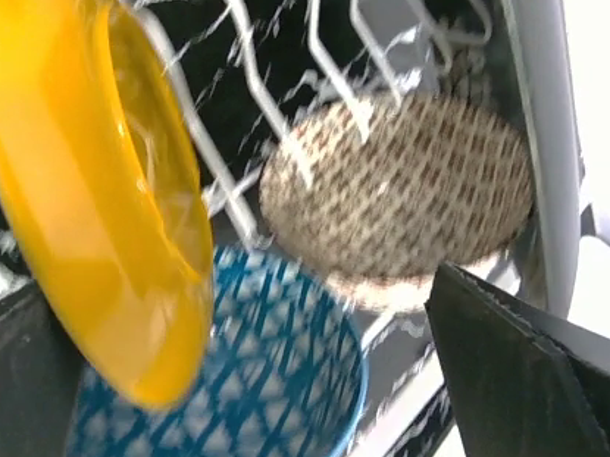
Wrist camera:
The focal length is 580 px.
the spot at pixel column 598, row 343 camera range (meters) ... 0.093
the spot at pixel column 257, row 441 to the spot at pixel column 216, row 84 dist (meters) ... 0.167
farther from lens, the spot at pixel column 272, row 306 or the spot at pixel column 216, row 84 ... spot at pixel column 216, row 84
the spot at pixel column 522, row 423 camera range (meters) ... 0.098
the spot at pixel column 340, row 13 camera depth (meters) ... 0.319
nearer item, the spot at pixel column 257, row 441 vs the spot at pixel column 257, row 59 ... spot at pixel column 257, row 441
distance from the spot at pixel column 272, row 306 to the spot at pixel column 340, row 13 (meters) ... 0.178
